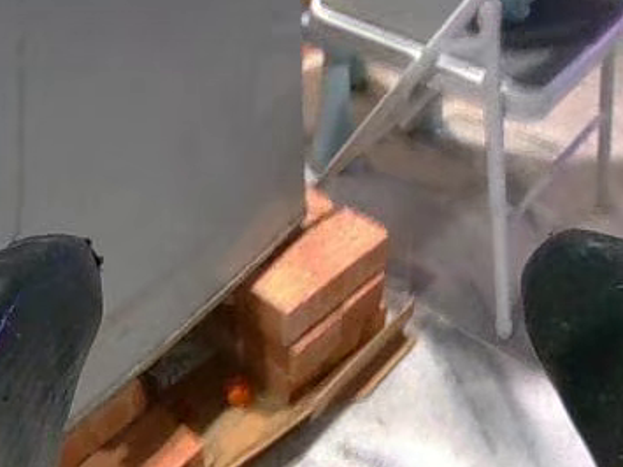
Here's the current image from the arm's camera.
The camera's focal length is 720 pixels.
Prompt: Along the viewing direction, how far away is the point at (x=420, y=453)? Give it in mm.
Response: It's roughly 962 millimeters from the lens.

Prompt: Can you tell how far the point at (x=490, y=169) is from the camera? Give it in mm.
Response: About 953 millimeters.

Prompt: Estimate, in the real 3D scene, the distance from the point at (x=420, y=453) to the point at (x=44, y=201). Give it in mm.
Response: Approximately 621 millimeters.

Prompt: Estimate how far the point at (x=520, y=387) lies from the point at (x=62, y=294) in the physical scene. Give it in mm.
Response: Roughly 1040 millimeters in a straight line.

Prompt: Estimate the real-world distance between the point at (x=490, y=169) and the point at (x=62, y=41). Give it in mm.
Response: Looks like 600 millimeters.

Prompt: Is the point at (x=62, y=41) nearer to the camera than the point at (x=281, y=88), or the other way round?
Response: The point at (x=62, y=41) is the nearer one.

Prompt: Say how much deeper the point at (x=520, y=387) sits than the point at (x=44, y=201). Give it in mm.
Response: Around 463 millimeters, I think.

Prompt: How far away does the point at (x=62, y=294) sit from the point where this was shot? Give it in mm.
Response: Roughly 84 millimeters.

